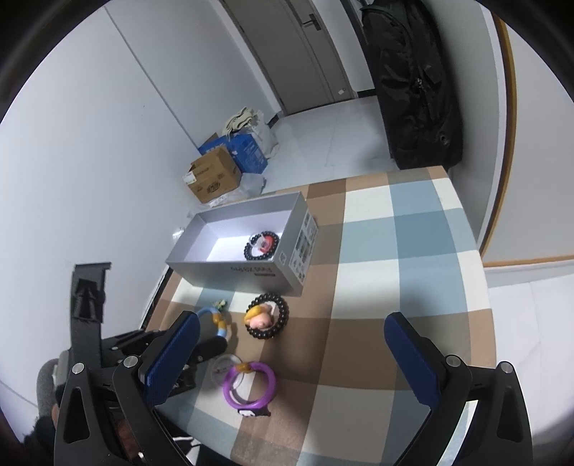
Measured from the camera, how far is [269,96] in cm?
204.9

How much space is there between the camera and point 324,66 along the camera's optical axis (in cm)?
166.8

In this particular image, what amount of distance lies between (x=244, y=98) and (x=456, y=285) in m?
2.204

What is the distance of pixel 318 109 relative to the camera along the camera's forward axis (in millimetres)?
2007

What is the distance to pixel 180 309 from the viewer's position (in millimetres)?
283

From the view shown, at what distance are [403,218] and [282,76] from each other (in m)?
2.454

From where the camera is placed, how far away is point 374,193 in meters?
0.276

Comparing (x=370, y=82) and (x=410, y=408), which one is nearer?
(x=410, y=408)

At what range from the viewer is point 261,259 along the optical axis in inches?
10.80

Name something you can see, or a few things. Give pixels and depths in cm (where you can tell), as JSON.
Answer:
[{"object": "purple bracelet", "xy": [249, 385]}, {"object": "black bracelet", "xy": [259, 246]}, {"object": "grey open box", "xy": [236, 265], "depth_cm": 20.4}]

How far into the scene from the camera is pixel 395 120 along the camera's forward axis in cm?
36.2

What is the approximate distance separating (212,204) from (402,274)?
1.126 meters

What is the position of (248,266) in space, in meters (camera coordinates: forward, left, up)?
(0.199, 0.040, -0.016)

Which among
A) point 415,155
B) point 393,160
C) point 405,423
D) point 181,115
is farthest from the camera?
point 181,115

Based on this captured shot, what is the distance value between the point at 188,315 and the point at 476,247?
0.245 metres

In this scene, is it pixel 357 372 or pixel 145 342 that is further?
pixel 145 342

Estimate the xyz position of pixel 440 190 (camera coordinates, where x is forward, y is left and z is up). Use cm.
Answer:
(22.7, -18.6, 7.3)

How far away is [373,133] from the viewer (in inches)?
48.75
